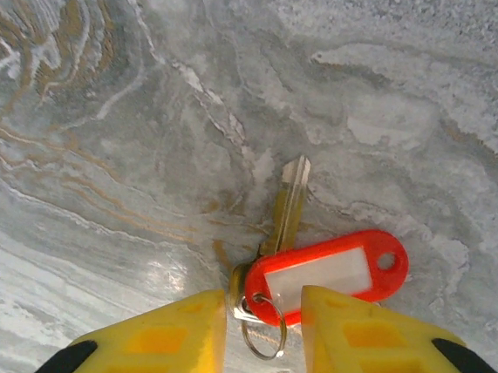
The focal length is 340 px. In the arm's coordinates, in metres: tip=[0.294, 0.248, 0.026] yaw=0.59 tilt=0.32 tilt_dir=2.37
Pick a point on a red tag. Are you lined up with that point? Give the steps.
Red tag: pixel (330, 273)
Where the gripper would land: (265, 293)
Gap right in the image ~ 0.018 m
Gap up in the image ~ 0.006 m
Image right, in the arm's axes = (cos(yaw), sin(yaw)) = (cos(0.59), sin(0.59)) = (0.831, 0.556)
Image up, in the arm's axes = (-sin(yaw), cos(yaw)) = (-0.556, 0.831)
Move = gap right * image right + gap up * image up = 0.018 * (0.831, 0.556) + 0.006 * (-0.556, 0.831) = (0.012, 0.015) m
Target = tip + move = (0.294, 0.248) + (0.012, 0.015) = (0.306, 0.263) m
Length of the move = sqrt(0.012**2 + 0.015**2) = 0.019 m
Lined up (within 0.02 m)? 0.019 < 0.02, so yes
